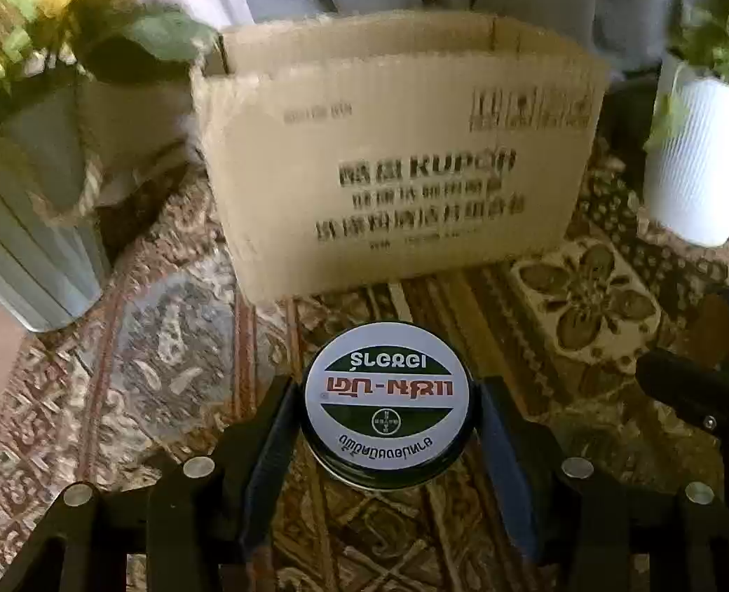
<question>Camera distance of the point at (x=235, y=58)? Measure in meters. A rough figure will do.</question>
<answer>Approximately 0.28 meters.</answer>
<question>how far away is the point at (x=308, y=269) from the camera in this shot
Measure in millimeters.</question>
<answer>Approximately 259 millimeters.</answer>
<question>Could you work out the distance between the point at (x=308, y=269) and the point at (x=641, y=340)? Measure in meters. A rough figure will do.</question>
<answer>Approximately 0.22 meters.</answer>
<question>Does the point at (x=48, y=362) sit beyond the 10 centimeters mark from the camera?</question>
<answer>Yep.</answer>
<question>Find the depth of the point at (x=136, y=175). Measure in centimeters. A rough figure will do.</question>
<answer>Approximately 36 centimeters.</answer>
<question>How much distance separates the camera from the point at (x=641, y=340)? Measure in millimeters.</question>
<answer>Approximately 240 millimeters.</answer>
